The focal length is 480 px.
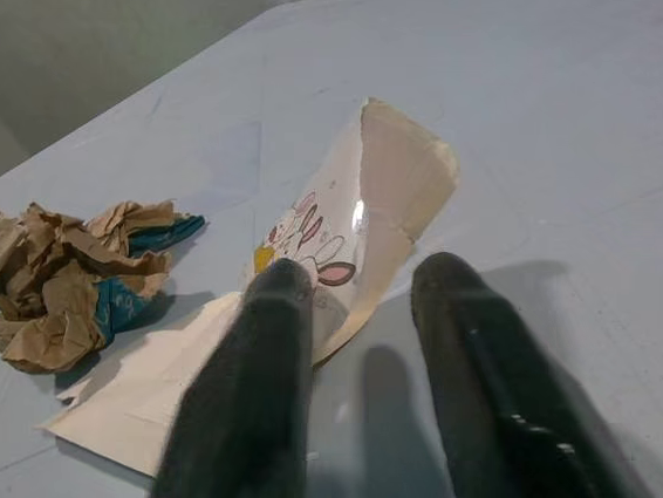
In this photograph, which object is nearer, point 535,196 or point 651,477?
point 651,477

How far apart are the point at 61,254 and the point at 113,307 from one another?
3.0cm

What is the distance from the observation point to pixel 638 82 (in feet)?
0.68

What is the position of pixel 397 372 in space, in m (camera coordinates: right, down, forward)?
(0.018, 0.033, 0.127)

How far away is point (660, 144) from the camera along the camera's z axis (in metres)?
0.17

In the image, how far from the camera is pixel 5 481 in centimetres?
13.6

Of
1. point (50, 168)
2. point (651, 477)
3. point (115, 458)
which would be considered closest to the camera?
point (651, 477)

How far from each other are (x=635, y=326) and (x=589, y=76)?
152mm

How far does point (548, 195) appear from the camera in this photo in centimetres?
16.6

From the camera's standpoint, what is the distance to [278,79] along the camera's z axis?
350mm

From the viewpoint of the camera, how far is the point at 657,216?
0.477ft

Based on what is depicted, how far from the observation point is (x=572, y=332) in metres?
0.12

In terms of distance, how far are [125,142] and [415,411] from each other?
305 mm

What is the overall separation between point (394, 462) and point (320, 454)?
18 millimetres

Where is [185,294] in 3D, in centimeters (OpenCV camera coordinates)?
(-5.6, 1.8, 18.1)

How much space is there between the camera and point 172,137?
0.32m

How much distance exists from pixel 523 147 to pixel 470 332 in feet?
0.47

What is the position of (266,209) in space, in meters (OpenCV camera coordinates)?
(-0.029, -0.018, 0.211)

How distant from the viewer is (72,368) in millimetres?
166

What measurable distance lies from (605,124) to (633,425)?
0.13 metres

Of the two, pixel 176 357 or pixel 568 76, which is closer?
pixel 176 357

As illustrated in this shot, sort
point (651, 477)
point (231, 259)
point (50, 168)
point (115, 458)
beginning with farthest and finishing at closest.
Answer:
point (50, 168) > point (231, 259) > point (115, 458) > point (651, 477)

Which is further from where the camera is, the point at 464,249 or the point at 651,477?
the point at 464,249
